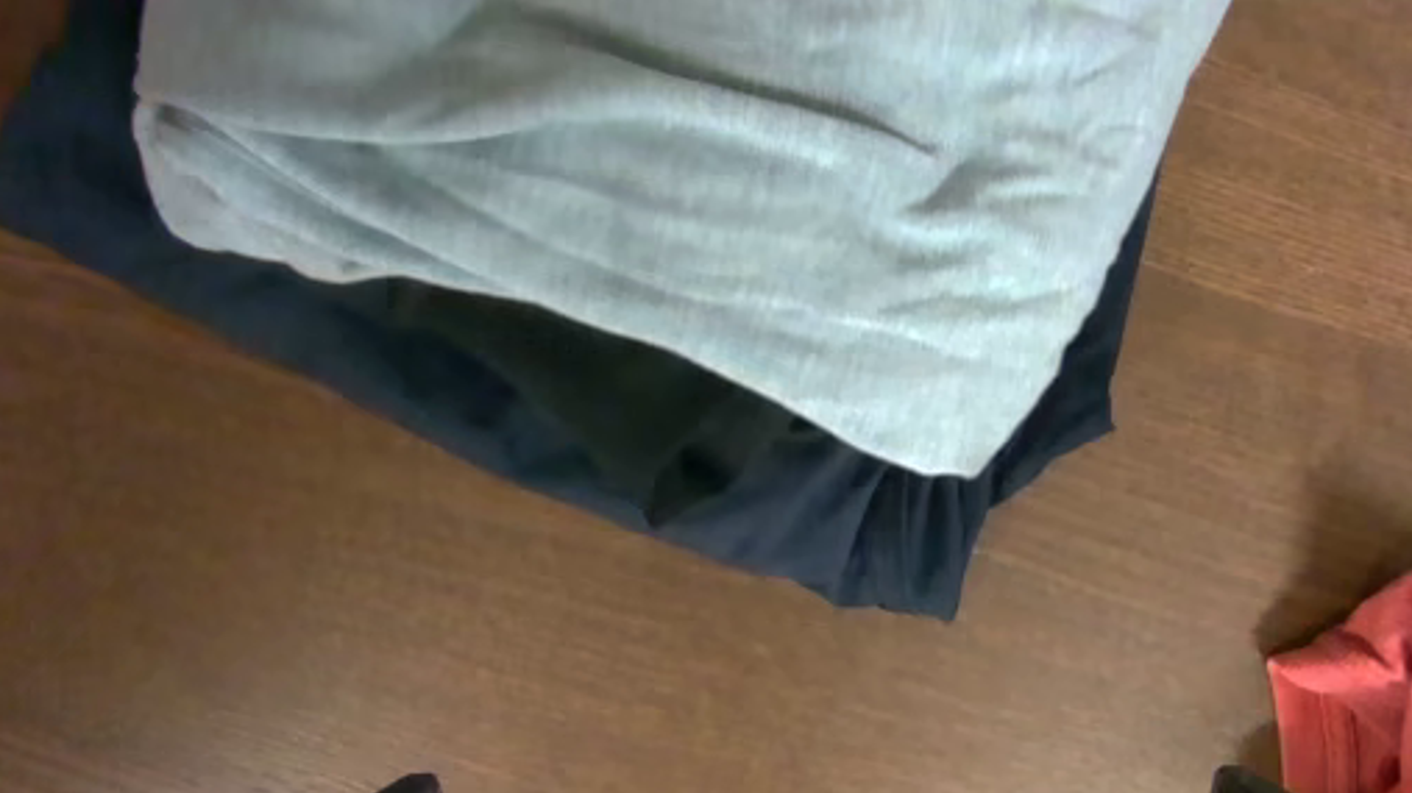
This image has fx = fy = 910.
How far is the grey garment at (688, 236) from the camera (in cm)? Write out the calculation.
Actual span: about 20.7 cm
Edges: (182, 236), (1118, 236)
Span in the image = 1118 - 182 = 936 px
Distance from the camera = focal length * actual span / span in the image = 910 * 20.7 / 936 = 20.1 cm
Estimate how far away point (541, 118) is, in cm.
17.5
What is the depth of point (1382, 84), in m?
0.280
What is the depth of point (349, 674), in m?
0.281
